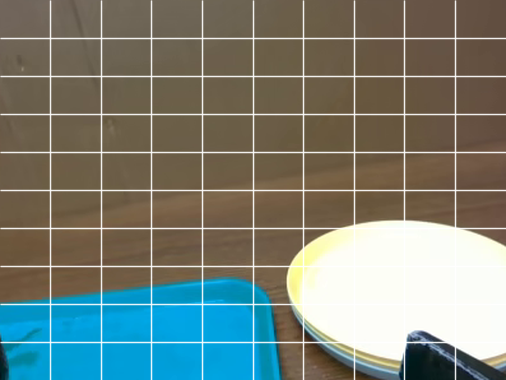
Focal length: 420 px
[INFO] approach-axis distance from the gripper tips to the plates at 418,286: 8.6 inches.
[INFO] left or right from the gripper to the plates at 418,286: Right.
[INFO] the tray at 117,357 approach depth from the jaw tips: 7.5 inches.
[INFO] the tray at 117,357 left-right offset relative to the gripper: Left by 2.8 inches.
